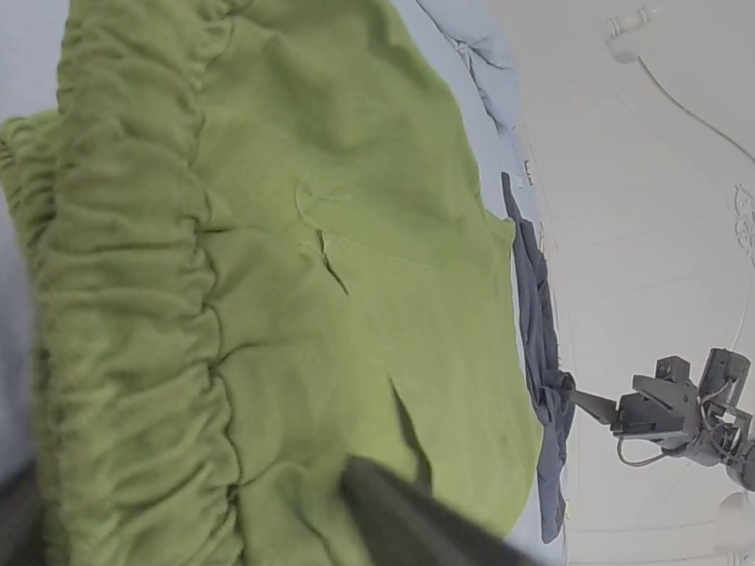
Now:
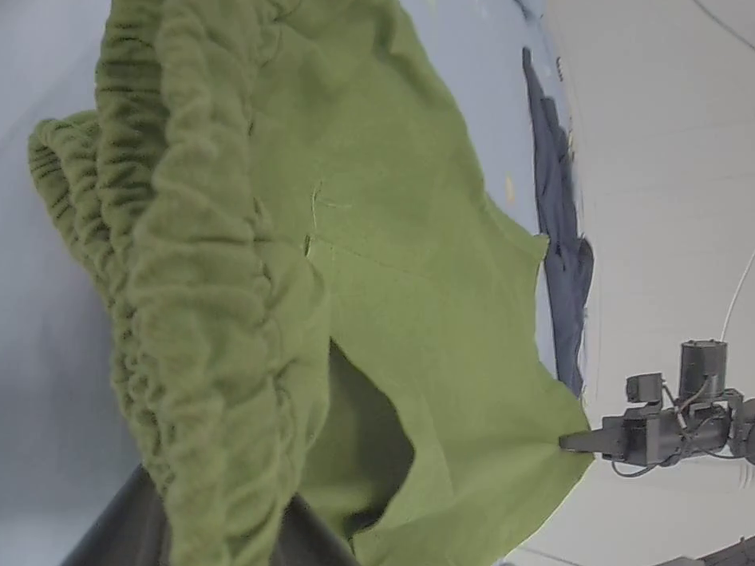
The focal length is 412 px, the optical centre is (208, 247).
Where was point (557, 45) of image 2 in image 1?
[527, 152]
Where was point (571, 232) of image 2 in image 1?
[552, 364]
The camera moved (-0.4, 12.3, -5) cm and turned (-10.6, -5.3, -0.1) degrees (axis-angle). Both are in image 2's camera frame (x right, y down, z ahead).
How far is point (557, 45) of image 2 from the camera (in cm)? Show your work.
Match in image 1: (527, 152)
Lens distortion: too large to triangulate
Depth by eye ≈ 89.9 cm
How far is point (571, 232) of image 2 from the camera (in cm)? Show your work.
Match in image 1: (552, 364)
Lens distortion: too large to triangulate
Depth by eye ≈ 57.4 cm
